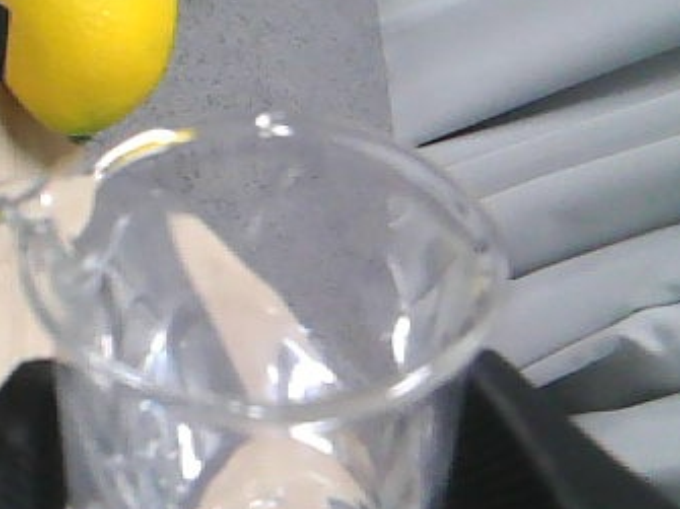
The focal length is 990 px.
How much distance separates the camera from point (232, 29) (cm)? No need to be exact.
Depth: 53 centimetres.
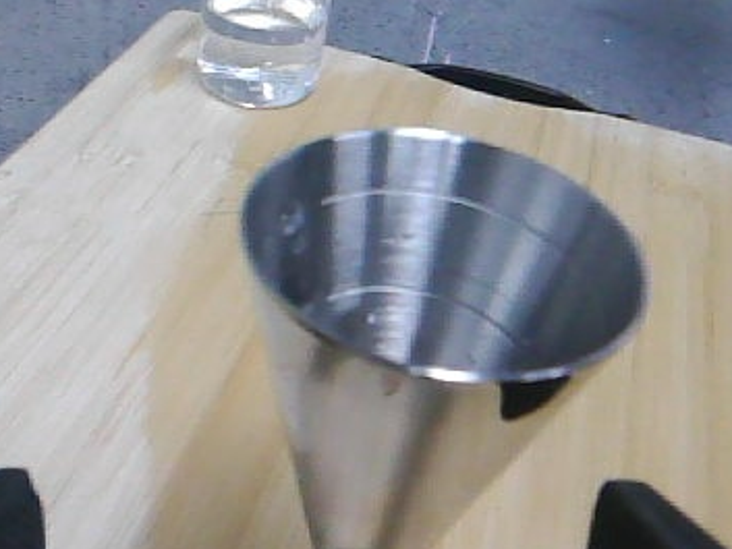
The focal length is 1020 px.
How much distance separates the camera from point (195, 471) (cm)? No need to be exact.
Depth: 23 centimetres.
